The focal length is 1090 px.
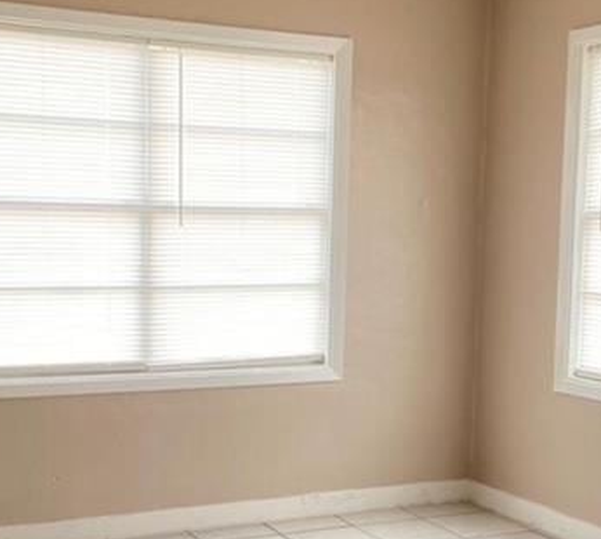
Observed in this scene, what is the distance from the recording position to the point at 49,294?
14.1 ft

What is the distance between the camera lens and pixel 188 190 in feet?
14.8

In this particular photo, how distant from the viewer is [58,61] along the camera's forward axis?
14.0 feet

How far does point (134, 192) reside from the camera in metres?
4.43

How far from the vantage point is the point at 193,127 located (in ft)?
14.8

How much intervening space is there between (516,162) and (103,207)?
1815 mm

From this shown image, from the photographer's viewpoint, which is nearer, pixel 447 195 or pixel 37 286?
pixel 37 286

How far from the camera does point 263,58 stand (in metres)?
4.63

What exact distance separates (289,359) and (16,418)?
3.93 feet

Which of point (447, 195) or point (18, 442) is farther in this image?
point (447, 195)

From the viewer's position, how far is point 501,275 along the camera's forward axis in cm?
496

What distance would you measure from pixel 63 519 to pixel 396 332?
1.68 metres

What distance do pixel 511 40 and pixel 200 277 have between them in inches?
68.3

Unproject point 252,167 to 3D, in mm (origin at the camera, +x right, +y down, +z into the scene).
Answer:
(-201, -425, 4641)

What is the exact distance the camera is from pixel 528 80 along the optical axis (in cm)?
478

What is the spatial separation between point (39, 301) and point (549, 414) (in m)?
2.17

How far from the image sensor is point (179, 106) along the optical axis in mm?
4490

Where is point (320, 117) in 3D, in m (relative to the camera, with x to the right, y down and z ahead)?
(0.09, -0.65, 4.77)

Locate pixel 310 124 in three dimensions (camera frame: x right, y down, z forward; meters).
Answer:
(0.04, -0.62, 4.75)

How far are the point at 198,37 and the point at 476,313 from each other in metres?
1.80
